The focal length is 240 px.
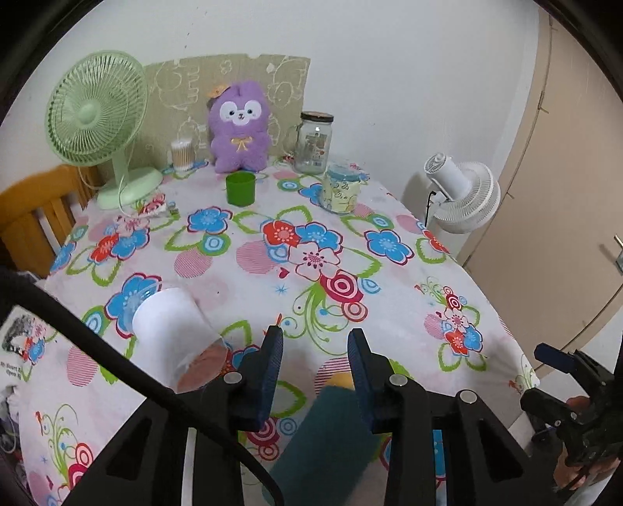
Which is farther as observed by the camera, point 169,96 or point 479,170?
point 479,170

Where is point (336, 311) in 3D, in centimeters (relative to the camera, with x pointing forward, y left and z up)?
(26.0, -2.5, -4.4)

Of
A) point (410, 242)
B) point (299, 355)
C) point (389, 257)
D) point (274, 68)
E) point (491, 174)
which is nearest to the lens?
point (299, 355)

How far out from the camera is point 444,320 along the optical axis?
0.27m

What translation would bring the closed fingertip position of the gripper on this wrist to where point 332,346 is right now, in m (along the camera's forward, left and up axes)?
(0.099, -0.019, -0.040)

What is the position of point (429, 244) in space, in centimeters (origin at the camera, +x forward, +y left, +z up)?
(38.5, -20.4, 4.8)

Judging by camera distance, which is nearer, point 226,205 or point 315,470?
point 315,470

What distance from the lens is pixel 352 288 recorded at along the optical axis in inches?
11.31

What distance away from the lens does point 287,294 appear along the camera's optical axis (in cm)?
26.7

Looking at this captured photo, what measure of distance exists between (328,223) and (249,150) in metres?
0.25

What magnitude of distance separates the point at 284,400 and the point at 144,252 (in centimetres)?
27.5

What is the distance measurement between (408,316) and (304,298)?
0.13m

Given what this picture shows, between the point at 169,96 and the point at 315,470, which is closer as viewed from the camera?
the point at 315,470

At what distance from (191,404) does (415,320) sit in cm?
25.8

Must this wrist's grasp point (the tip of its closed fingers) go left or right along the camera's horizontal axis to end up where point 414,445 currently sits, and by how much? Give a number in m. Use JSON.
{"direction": "right", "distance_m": 0.026}

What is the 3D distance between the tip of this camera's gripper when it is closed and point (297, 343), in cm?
10.5

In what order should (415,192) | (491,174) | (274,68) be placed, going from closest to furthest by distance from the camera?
(274,68) < (491,174) < (415,192)

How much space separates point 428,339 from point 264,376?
8.99 inches

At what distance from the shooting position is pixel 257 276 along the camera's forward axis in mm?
281

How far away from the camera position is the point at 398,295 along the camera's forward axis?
29.0cm

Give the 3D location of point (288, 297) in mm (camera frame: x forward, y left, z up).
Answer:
(265, 28, -29)

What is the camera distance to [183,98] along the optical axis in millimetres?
384

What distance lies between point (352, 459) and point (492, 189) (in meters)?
0.79

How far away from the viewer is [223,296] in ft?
0.83

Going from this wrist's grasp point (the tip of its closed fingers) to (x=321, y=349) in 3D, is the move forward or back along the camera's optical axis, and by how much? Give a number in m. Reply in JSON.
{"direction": "forward", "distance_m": 0.096}

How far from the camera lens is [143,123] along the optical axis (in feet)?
1.24

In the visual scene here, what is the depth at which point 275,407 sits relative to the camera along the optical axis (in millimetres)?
179
